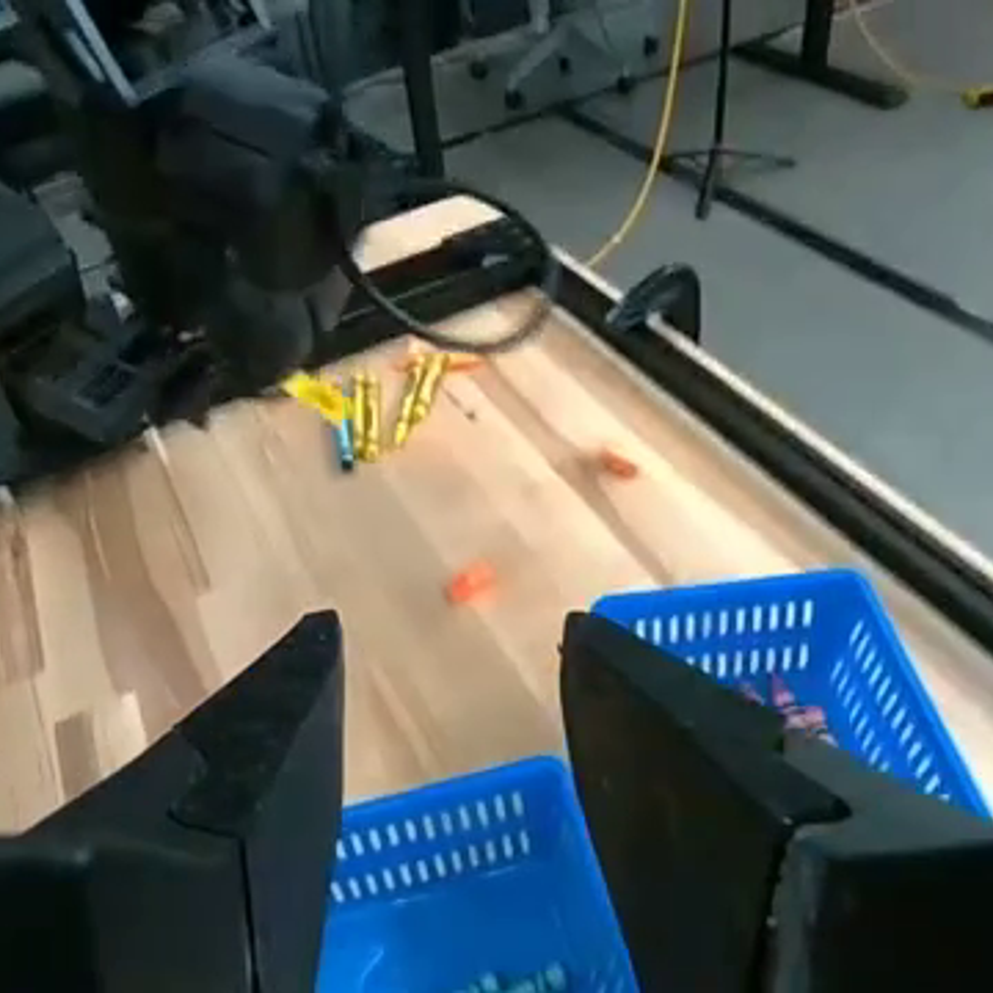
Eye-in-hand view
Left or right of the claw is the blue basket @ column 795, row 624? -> Going by the photo, right.
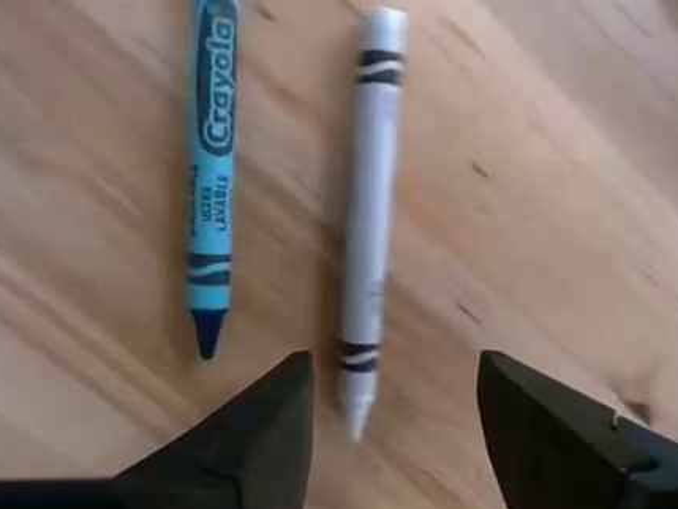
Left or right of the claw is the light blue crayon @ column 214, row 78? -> Going by the photo, left.
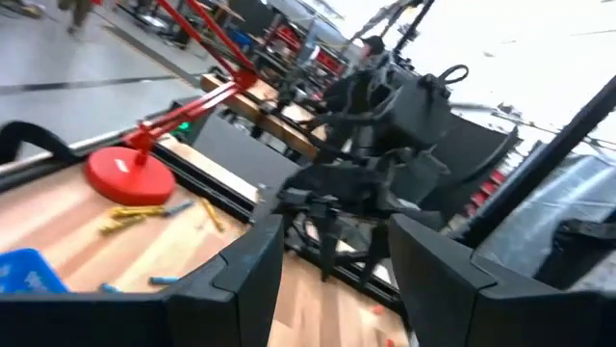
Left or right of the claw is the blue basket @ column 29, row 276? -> Going by the photo, left.
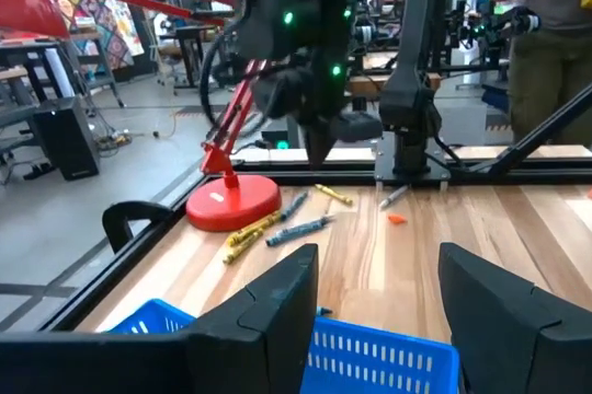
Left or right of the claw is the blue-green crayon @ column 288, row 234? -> Going by the photo, left.
